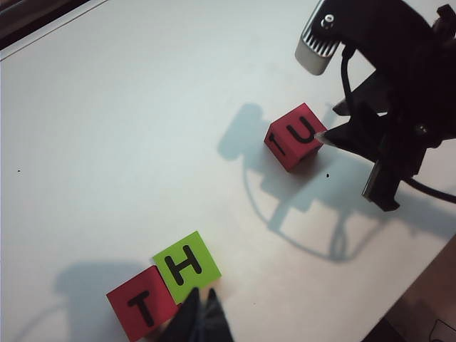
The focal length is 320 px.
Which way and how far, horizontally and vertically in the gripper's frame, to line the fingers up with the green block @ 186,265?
left 0.039m and down 0.156m
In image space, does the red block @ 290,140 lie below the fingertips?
no
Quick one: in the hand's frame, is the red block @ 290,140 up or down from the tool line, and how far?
down 0.068m
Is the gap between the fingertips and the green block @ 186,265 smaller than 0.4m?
yes
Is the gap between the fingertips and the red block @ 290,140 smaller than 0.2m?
no
